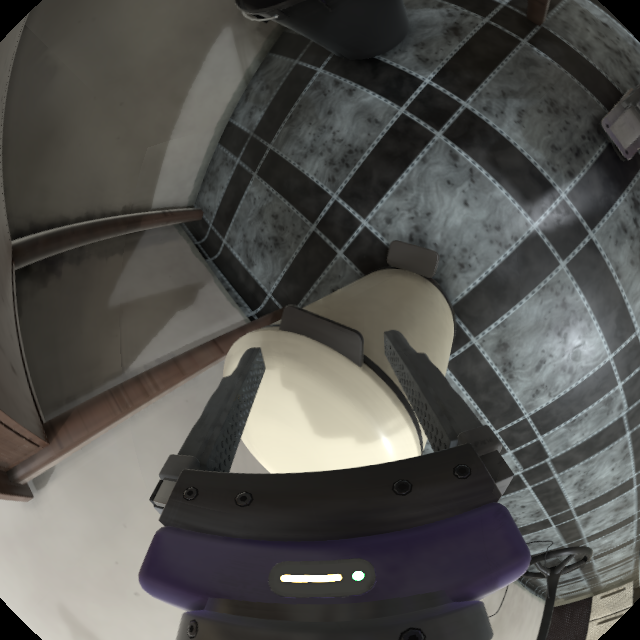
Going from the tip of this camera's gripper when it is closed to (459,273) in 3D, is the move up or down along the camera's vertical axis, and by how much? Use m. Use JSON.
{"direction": "up", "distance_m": 0.108}

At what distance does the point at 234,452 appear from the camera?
9.6 centimetres

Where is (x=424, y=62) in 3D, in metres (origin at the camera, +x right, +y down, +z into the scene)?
(0.206, -0.508, 0.287)

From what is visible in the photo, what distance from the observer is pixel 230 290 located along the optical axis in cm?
73.2

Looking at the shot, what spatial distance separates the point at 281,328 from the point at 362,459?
0.128 metres

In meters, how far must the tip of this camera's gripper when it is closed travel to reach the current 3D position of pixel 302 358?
0.033

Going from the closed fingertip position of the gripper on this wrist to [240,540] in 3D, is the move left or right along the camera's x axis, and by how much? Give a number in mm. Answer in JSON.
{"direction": "left", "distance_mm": 19}

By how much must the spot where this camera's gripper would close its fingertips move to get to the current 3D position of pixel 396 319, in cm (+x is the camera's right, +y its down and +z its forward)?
(8.1, -2.1, 10.3)

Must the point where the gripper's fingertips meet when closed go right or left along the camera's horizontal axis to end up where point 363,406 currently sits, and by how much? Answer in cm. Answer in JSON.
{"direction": "right", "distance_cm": 2.9}

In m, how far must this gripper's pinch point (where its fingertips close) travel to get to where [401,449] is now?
0.103

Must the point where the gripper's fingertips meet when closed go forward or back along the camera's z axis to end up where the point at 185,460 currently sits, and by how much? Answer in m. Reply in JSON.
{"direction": "back", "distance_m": 0.098}

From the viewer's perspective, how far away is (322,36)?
0.841 ft

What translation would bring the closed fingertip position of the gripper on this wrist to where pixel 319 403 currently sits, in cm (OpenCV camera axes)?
(-0.3, 4.3, 2.1)

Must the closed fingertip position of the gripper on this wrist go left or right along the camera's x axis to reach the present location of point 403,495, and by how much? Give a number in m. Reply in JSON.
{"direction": "right", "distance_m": 0.016}

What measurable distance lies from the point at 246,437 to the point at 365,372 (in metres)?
0.177

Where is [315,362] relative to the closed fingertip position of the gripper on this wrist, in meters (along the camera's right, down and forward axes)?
(-0.006, 0.012, 0.023)

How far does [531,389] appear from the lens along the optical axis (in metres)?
0.401

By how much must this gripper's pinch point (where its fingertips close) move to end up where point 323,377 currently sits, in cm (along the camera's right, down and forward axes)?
(0.0, 2.2, 1.8)

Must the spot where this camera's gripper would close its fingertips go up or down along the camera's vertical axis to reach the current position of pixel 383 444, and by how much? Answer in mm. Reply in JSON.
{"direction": "down", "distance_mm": 75}

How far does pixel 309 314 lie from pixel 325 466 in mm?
134
